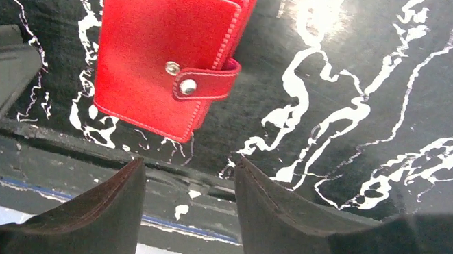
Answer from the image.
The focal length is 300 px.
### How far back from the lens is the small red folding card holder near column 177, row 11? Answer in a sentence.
The estimated depth of the small red folding card holder near column 177, row 11 from the camera is 154 mm.

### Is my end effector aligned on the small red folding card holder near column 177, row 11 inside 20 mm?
no

